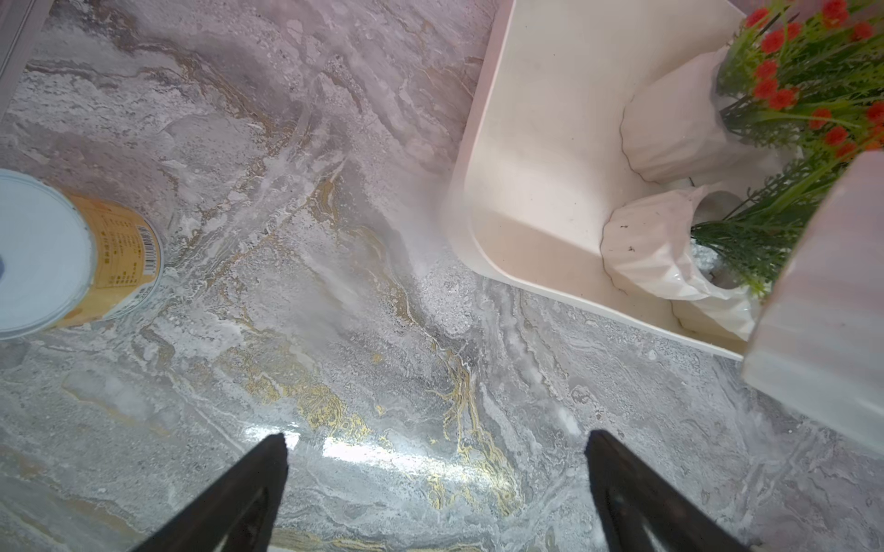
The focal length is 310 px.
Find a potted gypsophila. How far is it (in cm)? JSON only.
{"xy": [796, 71], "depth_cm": 17.5}
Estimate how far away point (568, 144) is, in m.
0.292
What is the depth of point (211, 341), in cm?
21.7
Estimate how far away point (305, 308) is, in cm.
23.4
